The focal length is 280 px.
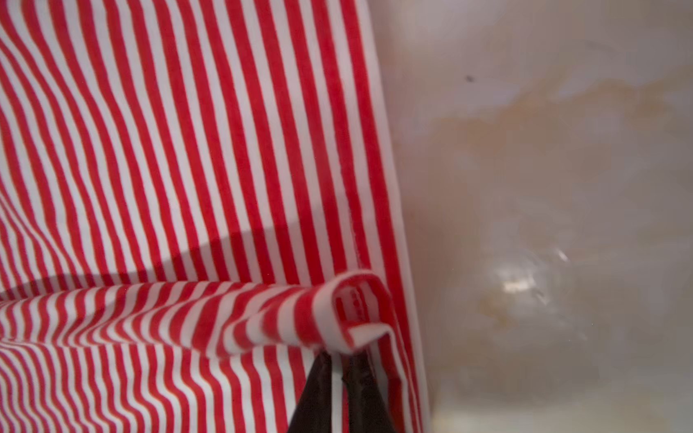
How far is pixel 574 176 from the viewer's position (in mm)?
76

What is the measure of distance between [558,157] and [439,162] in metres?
0.03

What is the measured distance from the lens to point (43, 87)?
0.329 ft

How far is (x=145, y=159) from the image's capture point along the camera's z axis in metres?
0.10

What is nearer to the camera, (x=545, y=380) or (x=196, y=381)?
(x=545, y=380)

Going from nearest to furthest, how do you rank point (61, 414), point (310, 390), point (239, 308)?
point (310, 390) → point (239, 308) → point (61, 414)

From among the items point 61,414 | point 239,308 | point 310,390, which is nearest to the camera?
point 310,390

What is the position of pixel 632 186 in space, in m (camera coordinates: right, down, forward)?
(0.075, -0.007, 0.074)

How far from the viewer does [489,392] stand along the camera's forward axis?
0.09 metres

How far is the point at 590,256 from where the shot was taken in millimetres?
79

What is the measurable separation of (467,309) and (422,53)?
0.242 feet

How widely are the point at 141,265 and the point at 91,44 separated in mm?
78

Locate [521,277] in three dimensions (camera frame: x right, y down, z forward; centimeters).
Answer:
(5.2, 1.7, 8.4)

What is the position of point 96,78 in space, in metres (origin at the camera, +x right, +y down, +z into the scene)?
(-0.091, -0.047, 0.095)

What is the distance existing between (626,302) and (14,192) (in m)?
0.23

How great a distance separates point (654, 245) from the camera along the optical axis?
7.6cm

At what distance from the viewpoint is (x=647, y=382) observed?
0.273 ft

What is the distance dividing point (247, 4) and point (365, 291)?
0.298 ft

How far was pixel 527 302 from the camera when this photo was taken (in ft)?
0.28

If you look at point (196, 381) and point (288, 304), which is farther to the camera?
point (196, 381)

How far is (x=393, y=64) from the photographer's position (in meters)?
0.08

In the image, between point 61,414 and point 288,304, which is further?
point 61,414
